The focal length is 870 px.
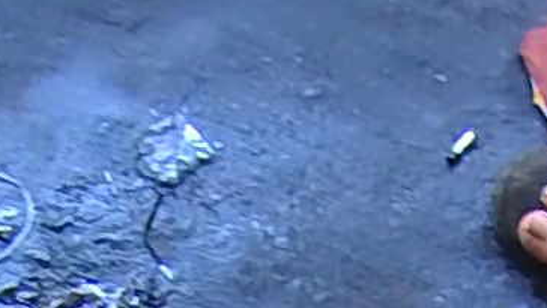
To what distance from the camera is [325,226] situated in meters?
0.595

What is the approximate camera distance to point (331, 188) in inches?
24.16

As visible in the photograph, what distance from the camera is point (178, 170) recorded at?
0.616 meters

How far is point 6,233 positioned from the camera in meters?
0.586

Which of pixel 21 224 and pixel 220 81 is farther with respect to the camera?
pixel 220 81

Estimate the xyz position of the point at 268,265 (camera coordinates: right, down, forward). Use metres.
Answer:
(-0.003, 0.074, 0.578)

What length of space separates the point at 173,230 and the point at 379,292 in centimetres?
14.3

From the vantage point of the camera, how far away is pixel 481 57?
2.264ft

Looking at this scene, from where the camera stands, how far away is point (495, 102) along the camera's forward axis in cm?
66.6

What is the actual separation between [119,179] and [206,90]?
0.316 ft

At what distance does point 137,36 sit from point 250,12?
9.1 centimetres

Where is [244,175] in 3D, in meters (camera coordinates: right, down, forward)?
(-0.021, 0.015, 0.616)

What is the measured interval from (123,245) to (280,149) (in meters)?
0.131

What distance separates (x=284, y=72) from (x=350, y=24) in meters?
0.072

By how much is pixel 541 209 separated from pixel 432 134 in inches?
4.26

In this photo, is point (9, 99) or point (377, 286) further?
point (9, 99)

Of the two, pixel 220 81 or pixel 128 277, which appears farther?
pixel 220 81

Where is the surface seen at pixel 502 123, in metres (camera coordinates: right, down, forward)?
(0.174, -0.023, 0.656)

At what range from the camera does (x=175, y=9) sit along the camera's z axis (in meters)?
0.692

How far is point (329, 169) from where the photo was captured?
62.2cm

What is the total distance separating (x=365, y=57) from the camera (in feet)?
2.244
